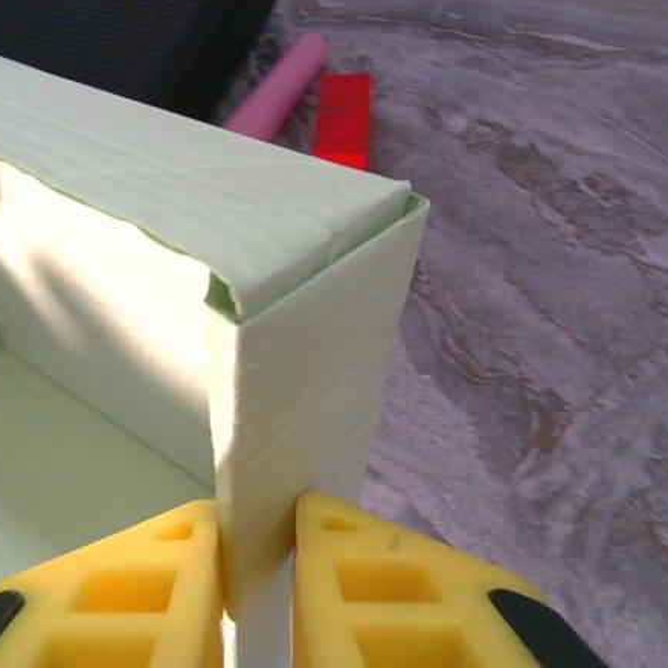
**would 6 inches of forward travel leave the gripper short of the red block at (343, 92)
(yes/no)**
yes

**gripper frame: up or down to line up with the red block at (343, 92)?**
up

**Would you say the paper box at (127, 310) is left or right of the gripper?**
left

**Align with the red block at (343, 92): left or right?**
right

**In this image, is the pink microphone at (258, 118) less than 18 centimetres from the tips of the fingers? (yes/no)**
no

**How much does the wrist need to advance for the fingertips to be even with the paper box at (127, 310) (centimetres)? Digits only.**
7.3

